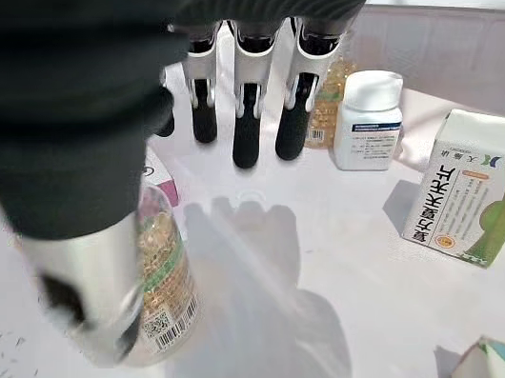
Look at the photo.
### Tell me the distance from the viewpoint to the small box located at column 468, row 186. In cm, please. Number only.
14.0

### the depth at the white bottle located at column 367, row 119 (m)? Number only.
0.212

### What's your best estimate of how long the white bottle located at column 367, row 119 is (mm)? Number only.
74

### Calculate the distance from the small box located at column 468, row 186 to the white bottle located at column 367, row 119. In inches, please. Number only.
3.5

